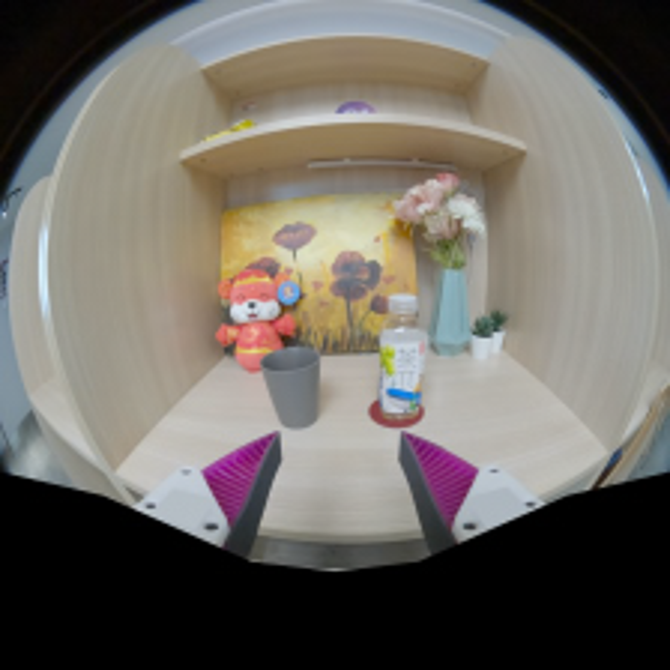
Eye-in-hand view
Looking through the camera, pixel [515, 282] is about 51 cm away.
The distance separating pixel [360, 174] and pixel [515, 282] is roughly 48 cm.
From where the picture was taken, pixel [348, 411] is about 41 cm away.
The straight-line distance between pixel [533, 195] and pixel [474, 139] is 17 cm.
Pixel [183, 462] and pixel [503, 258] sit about 79 cm from each other.
